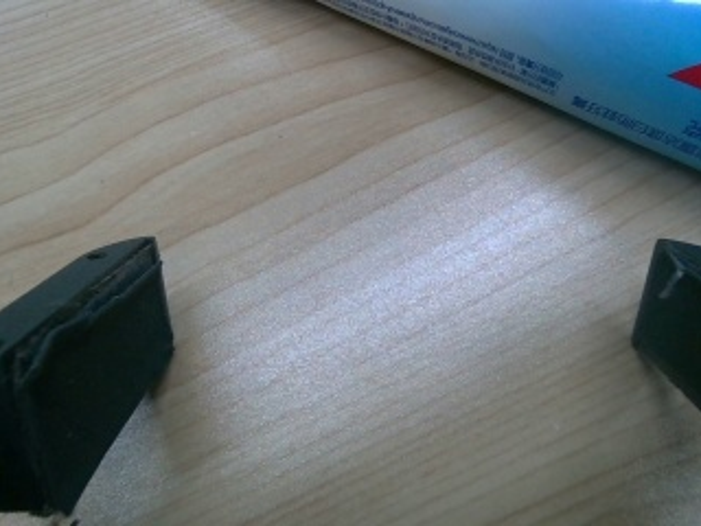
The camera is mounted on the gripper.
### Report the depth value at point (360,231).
The range from the camera to point (360,231) is 10.8cm.

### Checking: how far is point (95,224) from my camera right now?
Seen from the camera, point (95,224) lies at a depth of 10.9cm.

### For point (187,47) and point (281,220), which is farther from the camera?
Depth comparison of point (187,47) and point (281,220): the farther is point (187,47).

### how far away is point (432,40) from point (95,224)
A straight line from point (95,224) to point (432,40) would be 9.0cm long.

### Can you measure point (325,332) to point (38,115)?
Point (325,332) and point (38,115) sit about 9.2cm from each other.

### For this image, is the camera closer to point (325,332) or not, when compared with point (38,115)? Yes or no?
yes

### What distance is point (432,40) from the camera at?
Point (432,40) is at a depth of 11.5cm.

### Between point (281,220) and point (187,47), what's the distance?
The actual distance between point (281,220) and point (187,47) is close to 6.0cm.

